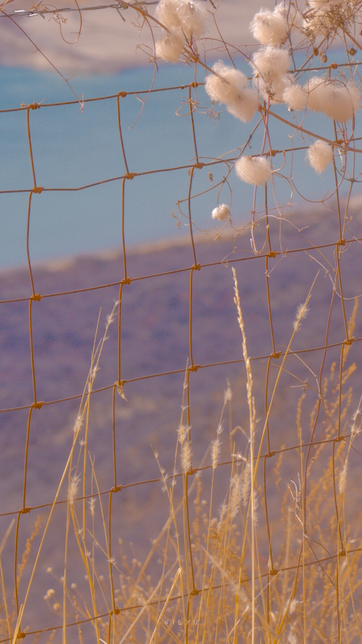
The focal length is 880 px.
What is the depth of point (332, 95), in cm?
107.2
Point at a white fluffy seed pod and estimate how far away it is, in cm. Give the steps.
Position in the image: (232, 91)
Endpoints: (213, 67), (252, 115)
Span in the image = sqrt((252 - 213)^2 + (115 - 67)^2) = 62 px
Physical span: about 7.5 cm
Depth = focal length * physical span / span in the image = 880 * 7.5 / 62 = 106.5 cm
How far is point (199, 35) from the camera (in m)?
1.040
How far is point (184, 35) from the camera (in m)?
1.045
